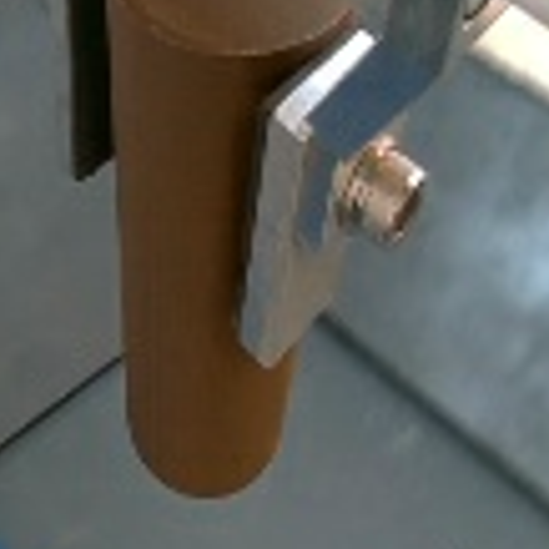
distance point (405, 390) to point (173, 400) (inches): 19.5
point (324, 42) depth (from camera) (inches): 5.0
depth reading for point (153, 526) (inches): 19.4
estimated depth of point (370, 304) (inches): 26.2
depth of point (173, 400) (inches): 6.7
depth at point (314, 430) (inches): 23.3
